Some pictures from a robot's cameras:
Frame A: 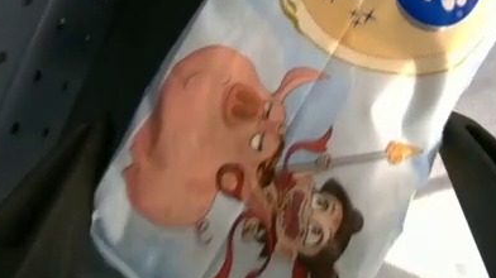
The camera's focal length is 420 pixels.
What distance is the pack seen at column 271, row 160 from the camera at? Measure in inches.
4.3
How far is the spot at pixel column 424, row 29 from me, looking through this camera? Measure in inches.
4.1
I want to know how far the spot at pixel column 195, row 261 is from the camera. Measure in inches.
4.4
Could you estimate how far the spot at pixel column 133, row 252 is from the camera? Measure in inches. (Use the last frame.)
4.5
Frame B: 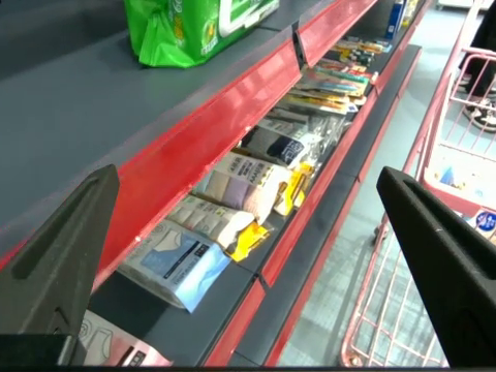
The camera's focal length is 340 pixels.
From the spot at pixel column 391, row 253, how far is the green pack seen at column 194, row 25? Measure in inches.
50.1
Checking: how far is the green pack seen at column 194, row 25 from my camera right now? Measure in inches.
10.1
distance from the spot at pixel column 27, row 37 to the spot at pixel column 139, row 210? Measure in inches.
11.1
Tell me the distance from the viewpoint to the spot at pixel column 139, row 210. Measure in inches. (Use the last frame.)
7.5
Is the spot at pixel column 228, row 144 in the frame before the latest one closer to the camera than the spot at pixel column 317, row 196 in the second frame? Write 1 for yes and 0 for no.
1
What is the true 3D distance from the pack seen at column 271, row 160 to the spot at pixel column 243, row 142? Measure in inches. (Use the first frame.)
0.3
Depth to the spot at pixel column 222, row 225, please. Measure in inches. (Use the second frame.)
26.0
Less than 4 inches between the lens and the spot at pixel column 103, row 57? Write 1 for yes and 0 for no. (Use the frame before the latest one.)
0
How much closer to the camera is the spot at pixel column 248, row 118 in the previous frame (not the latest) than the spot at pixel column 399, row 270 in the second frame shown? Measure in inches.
45.6
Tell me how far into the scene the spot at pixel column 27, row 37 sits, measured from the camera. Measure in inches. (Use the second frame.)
13.5
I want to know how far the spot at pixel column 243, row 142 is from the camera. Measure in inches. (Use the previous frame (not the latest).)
4.3
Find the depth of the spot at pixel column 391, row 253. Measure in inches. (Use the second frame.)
52.2
